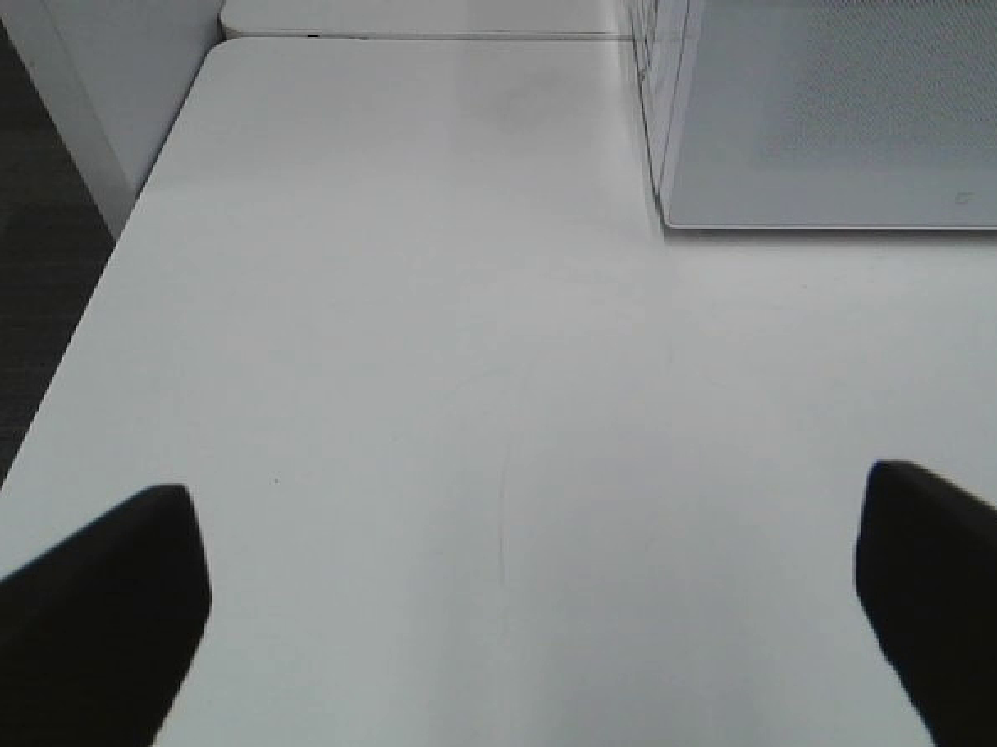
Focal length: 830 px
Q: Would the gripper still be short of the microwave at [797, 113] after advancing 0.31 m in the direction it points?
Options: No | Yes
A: Yes
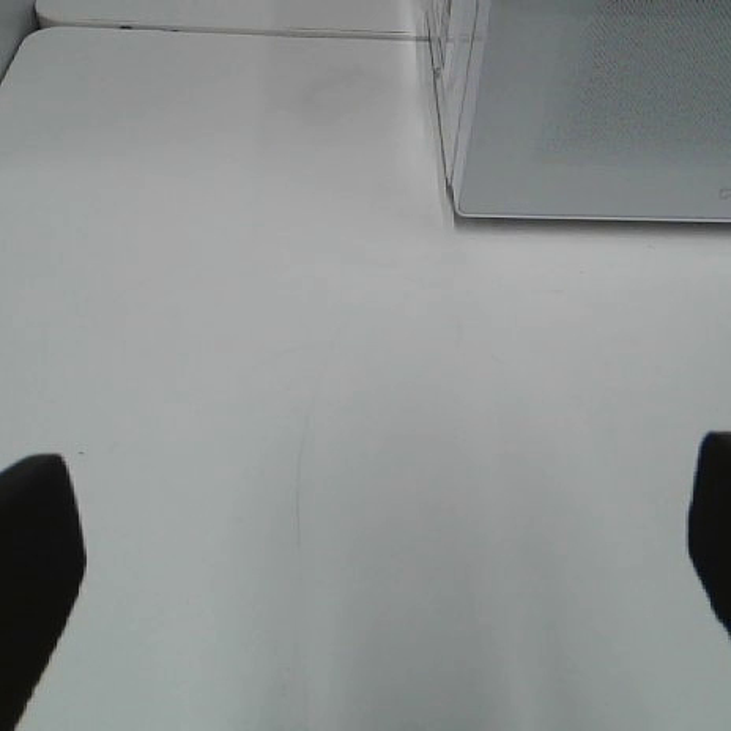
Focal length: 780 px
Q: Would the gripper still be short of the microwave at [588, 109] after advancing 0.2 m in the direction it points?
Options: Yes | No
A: Yes
